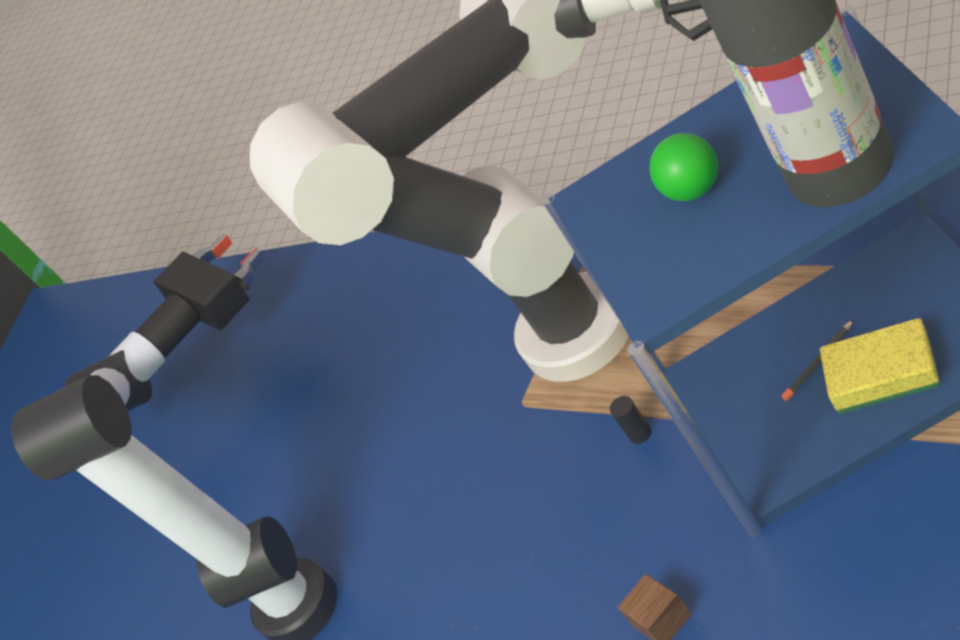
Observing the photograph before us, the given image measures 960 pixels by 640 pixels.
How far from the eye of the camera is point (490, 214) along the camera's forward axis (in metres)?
1.409

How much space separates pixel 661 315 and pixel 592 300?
398mm

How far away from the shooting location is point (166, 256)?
3414 millimetres

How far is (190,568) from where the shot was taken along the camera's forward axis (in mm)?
1655

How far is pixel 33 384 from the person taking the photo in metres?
2.050

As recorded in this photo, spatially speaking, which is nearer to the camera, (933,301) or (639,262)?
(639,262)

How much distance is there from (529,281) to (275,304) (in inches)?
21.77

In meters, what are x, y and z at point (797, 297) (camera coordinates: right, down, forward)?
(0.324, -0.023, 1.456)

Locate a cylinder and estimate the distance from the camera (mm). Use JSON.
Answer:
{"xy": [630, 419], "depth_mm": 1427}

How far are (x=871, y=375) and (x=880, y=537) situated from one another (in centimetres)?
15.2

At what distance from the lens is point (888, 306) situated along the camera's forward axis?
139.5 centimetres

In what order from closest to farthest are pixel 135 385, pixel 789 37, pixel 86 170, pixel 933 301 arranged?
pixel 789 37 → pixel 933 301 → pixel 135 385 → pixel 86 170

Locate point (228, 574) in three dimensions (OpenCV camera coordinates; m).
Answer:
(-0.252, 0.255, 1.429)

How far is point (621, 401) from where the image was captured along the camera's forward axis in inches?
56.44

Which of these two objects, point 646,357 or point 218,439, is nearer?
point 646,357

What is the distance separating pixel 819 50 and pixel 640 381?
1.806 feet

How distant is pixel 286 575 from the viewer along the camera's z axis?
56.84 inches

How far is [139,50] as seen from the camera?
4175mm

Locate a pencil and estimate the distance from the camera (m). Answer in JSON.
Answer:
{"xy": [814, 364], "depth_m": 1.385}
